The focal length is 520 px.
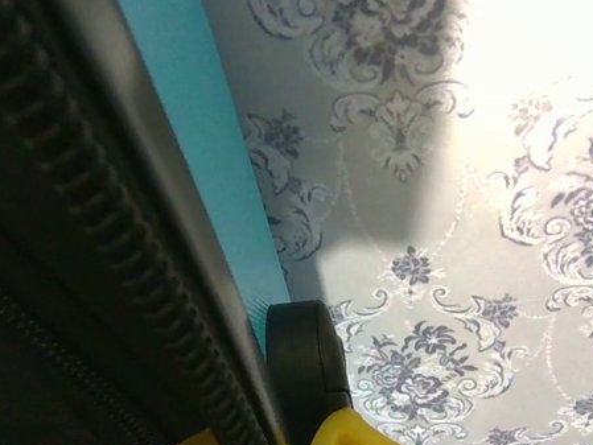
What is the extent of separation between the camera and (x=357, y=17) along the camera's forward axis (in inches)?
4.68

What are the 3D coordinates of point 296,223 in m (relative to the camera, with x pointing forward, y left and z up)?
(0.150, 0.000, -0.001)

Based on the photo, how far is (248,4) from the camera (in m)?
0.120

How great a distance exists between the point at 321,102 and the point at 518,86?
45 millimetres

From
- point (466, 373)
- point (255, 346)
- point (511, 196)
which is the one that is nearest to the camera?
point (255, 346)

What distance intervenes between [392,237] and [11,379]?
141mm

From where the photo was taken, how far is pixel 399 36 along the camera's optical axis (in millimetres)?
119

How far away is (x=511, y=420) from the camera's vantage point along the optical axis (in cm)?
18.4

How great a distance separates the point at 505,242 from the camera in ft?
0.474

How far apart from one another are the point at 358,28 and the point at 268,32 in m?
0.021

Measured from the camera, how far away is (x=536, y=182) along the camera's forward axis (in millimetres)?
133

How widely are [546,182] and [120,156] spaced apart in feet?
0.388

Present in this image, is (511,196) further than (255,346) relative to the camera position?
Yes

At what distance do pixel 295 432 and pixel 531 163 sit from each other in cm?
8.9

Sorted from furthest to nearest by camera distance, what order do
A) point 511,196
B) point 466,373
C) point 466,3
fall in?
point 466,373 > point 511,196 > point 466,3

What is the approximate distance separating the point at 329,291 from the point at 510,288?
0.053 meters

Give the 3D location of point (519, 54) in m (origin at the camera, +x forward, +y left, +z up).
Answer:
(0.117, -0.049, 0.037)

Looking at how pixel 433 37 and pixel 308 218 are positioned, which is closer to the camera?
pixel 433 37

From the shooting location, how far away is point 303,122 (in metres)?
0.134

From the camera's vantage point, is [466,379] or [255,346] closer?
[255,346]

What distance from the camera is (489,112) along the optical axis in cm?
12.5

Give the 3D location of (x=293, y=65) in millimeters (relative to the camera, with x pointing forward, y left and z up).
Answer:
(126, 1, 38)

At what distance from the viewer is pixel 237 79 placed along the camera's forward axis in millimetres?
130
